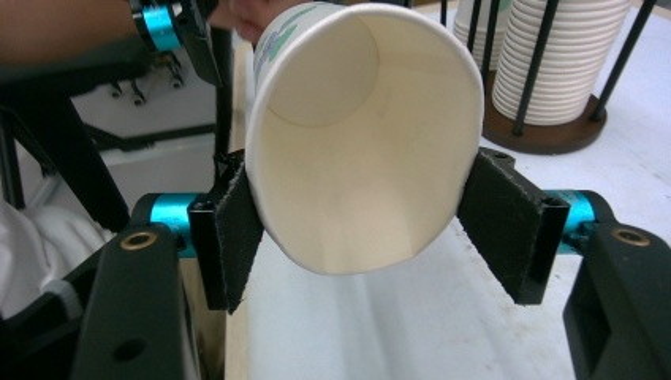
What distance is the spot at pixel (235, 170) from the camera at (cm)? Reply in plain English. The camera is 8.7 centimeters from the spot at pixel (235, 170).
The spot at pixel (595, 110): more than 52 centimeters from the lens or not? nope
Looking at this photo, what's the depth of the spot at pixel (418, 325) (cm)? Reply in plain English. Estimated at 19.0 centimeters.
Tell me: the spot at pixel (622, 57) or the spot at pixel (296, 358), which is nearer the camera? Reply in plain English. That would be the spot at pixel (296, 358).
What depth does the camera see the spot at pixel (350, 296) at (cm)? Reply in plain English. Estimated at 20.7 centimeters.
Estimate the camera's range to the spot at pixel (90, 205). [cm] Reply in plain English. I'd estimate 47.9 centimeters.
